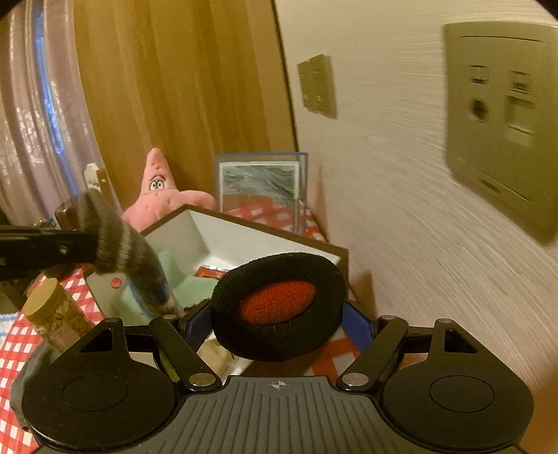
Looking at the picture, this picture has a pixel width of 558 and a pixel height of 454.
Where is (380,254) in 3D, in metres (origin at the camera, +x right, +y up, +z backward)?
(0.113, -0.015, -0.274)

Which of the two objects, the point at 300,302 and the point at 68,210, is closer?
the point at 300,302

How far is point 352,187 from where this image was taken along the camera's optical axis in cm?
32.2

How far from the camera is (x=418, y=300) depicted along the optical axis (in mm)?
199

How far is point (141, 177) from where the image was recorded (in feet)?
1.97

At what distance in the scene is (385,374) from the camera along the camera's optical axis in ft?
0.22

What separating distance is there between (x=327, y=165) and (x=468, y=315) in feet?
1.11

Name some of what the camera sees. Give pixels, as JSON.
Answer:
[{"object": "red-checked desk", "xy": [14, 346]}, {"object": "sheer pale curtain", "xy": [31, 115]}]

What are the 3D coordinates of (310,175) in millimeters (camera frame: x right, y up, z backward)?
(71, 142, -555)

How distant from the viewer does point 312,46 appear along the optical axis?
31.0 centimetres

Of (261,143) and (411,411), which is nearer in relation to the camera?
(411,411)

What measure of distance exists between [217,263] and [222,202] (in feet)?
0.46

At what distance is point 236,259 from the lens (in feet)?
1.53

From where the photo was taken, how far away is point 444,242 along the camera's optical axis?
5.99 inches

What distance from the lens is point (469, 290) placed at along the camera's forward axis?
0.423 feet

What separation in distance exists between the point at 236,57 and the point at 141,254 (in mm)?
538

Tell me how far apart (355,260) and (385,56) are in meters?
0.28

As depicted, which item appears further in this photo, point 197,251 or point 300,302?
point 197,251
